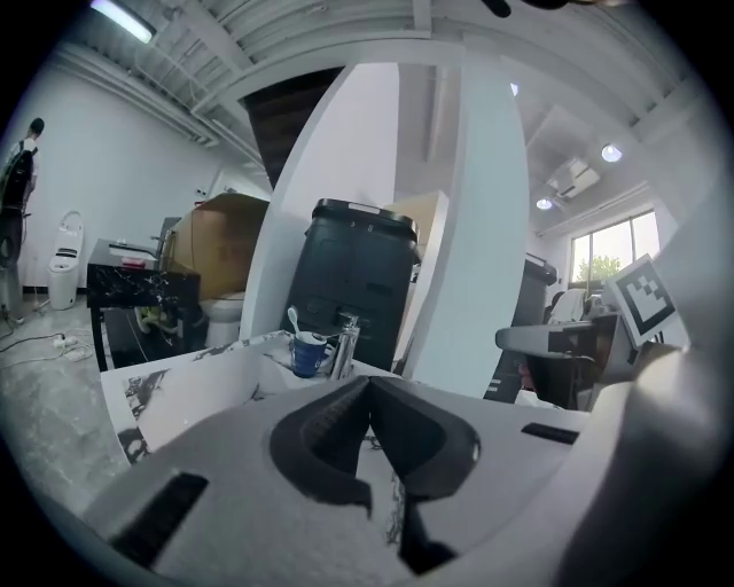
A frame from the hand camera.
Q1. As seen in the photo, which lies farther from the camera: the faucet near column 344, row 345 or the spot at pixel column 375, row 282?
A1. The spot at pixel column 375, row 282

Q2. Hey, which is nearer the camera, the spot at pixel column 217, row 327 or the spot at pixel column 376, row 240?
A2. The spot at pixel column 376, row 240

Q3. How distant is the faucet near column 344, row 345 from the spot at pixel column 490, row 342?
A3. 14.4 in

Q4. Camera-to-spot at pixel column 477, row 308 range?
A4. 15.2 in

